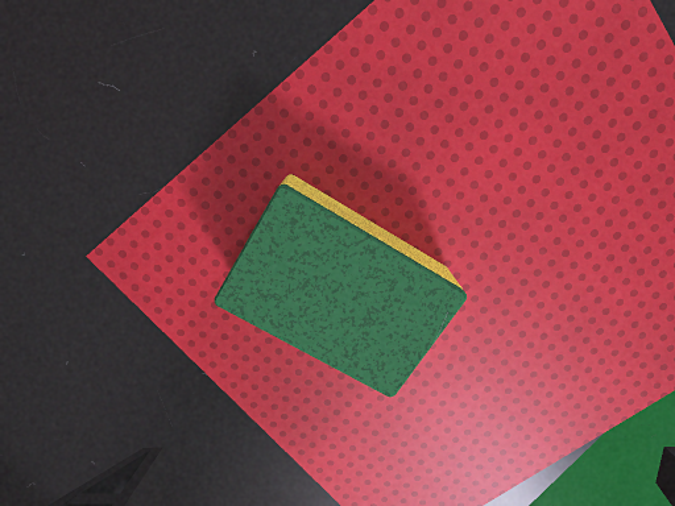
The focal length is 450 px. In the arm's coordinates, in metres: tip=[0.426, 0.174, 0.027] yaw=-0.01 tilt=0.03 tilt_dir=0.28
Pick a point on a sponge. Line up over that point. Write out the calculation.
Sponge: pixel (340, 287)
Spot straight below the gripper: (364, 255)
Offset right in the image ≈ -0.011 m
Offset up in the image ≈ -0.015 m
Image right, in the arm's axes = (cos(yaw), sin(yaw)) = (cos(-0.01), sin(-0.01)) = (1.000, -0.010)
Image up, in the arm's axes = (-sin(yaw), cos(yaw)) = (0.010, 1.000)
Move = offset right × image right + offset up × image up = -0.011 × (1.000, -0.010) + (-0.015) × (0.010, 1.000) = (-0.011, -0.015) m
Target = tip + move = (0.426, 0.174) + (-0.011, -0.015) = (0.415, 0.159) m
Distance to move = √((-0.011)² + (-0.015)²) = 0.019 m
Already lined up (within 0.02 m)? 0.019 < 0.02, so yes
